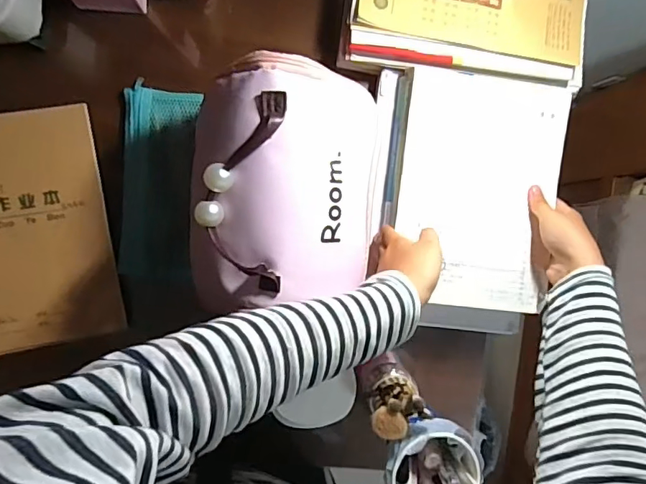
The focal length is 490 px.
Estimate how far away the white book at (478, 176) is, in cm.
56.3
